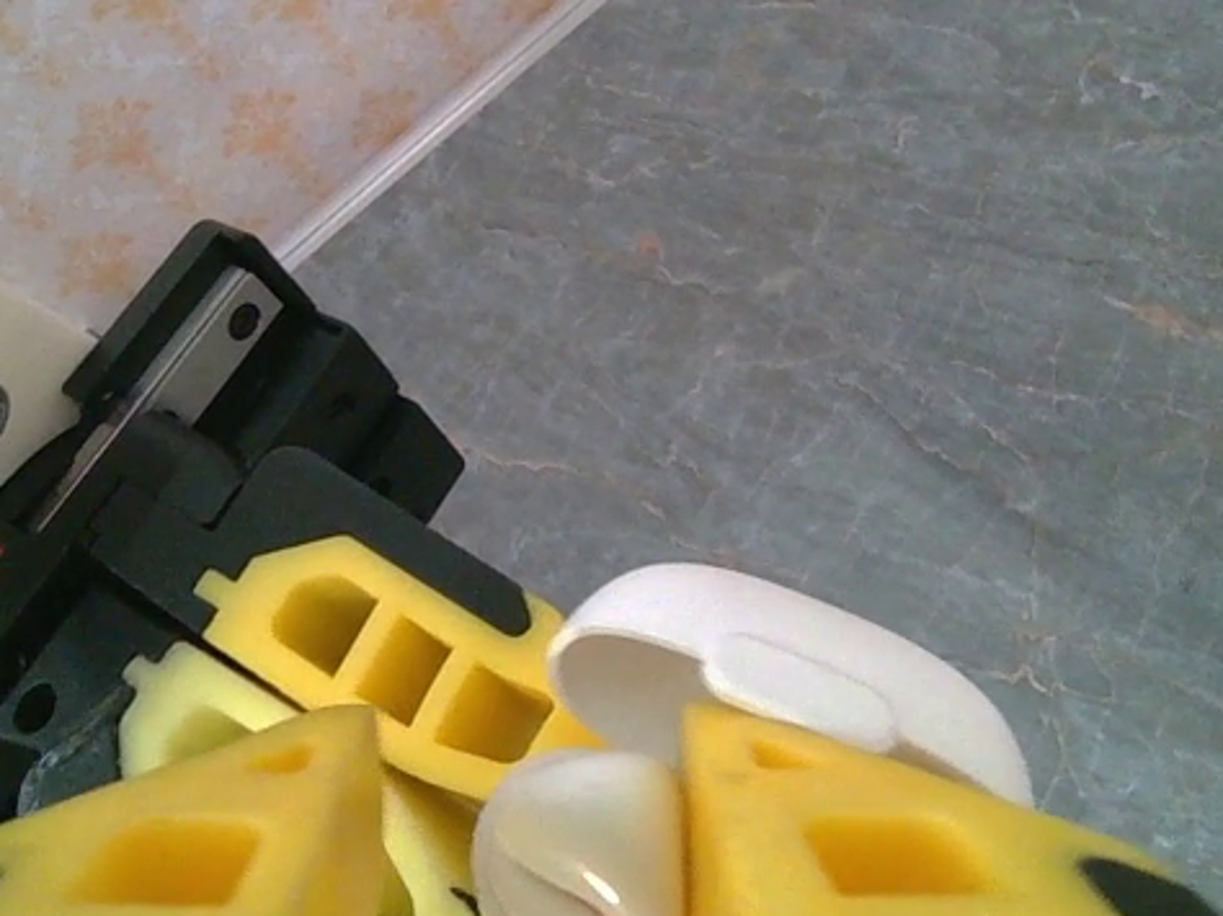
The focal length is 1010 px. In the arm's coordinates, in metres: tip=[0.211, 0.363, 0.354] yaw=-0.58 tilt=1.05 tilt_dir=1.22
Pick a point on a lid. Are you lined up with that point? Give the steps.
Lid: at (666, 638)
Going straight down, the gripper lands at: (530, 752)
Error right in the image ≈ 0.015 m
Error up in the image ≈ 0.008 m
Image right, in the arm's axes = (cos(yaw), sin(yaw)) = (cos(-0.58), sin(-0.58)) = (0.836, -0.548)
Image up, in the arm's axes = (-sin(yaw), cos(yaw)) = (0.548, 0.836)
Move = error right × image right + error up × image up = 0.015 × (0.836, -0.548) + 0.008 × (0.548, 0.836) = (0.017, -0.002) m
Goal = tip + move = (0.211, 0.363) + (0.017, -0.002) = (0.228, 0.361) m
Distance to move = √(0.017² + (-0.002)²) = 0.017 m
Lined up (within 0.02 m)? 0.017 < 0.02, so yes
